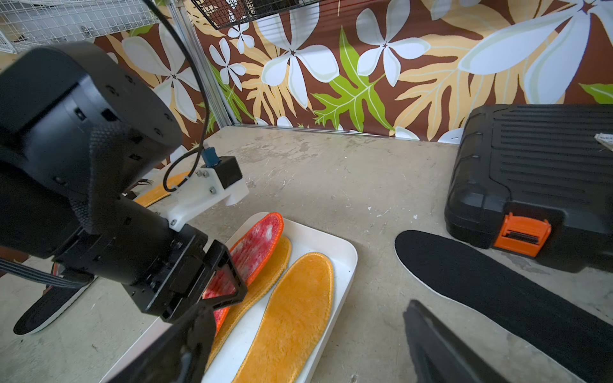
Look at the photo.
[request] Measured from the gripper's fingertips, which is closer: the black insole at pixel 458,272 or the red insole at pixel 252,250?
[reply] The red insole.
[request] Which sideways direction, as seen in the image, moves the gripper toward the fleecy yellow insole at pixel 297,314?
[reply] Left.
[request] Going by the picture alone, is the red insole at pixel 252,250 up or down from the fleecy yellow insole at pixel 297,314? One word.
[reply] Up.
